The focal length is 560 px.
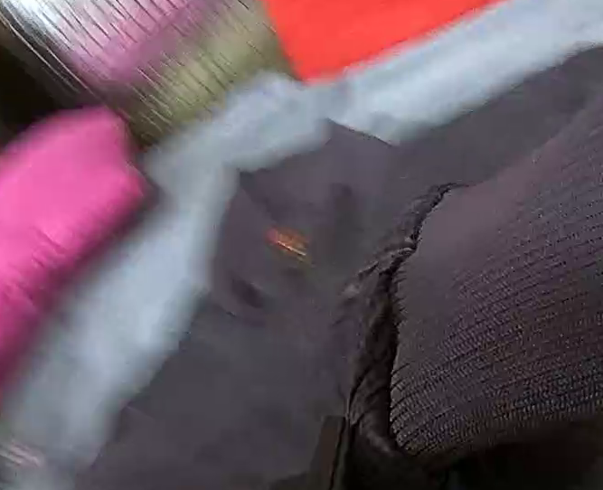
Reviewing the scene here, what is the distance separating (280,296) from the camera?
0.350 m

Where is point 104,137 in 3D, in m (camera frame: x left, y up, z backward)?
(0.187, 0.101, -0.496)

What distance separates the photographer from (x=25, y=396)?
0.511 m

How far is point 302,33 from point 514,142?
384mm

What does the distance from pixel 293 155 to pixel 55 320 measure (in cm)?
27.1

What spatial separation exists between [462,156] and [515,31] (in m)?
0.160

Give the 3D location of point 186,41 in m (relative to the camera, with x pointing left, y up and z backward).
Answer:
(0.183, 0.312, -0.808)

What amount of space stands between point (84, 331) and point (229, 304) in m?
0.183

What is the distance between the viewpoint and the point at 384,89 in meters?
0.441

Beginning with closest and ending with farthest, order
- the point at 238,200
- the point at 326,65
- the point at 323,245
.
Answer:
the point at 323,245
the point at 238,200
the point at 326,65

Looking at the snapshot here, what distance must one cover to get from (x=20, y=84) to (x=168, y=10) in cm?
29.4

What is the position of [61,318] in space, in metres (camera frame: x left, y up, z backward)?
(0.229, -0.065, -0.490)

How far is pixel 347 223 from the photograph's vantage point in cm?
34.1

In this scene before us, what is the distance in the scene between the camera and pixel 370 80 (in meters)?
0.460

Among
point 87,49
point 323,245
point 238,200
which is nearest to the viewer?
point 323,245

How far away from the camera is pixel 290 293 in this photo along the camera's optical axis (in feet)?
1.129

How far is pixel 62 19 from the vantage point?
76.7 centimetres

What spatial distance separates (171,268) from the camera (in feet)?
1.451

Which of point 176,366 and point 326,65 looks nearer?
point 176,366

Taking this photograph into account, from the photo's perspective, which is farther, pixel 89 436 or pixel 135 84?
pixel 135 84

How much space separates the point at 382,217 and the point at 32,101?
2.510 feet

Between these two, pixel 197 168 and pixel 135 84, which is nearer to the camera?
pixel 197 168

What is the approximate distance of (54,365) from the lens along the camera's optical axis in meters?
0.495
